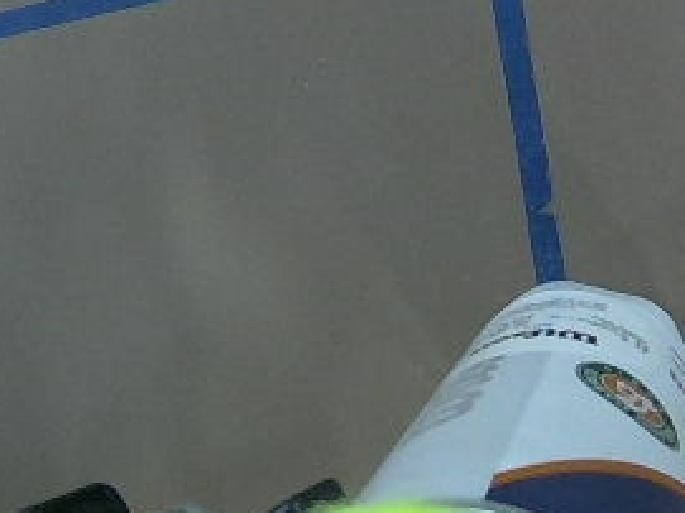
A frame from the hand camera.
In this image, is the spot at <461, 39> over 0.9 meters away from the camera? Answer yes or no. No.
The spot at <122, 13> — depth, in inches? About 17.3 inches.
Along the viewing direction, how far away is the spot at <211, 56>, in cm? About 42.9 centimeters.
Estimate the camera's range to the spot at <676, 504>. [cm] About 21.1 centimeters.
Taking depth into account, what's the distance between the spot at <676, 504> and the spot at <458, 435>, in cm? About 4.1 centimeters.
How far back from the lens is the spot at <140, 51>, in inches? About 17.3 inches.
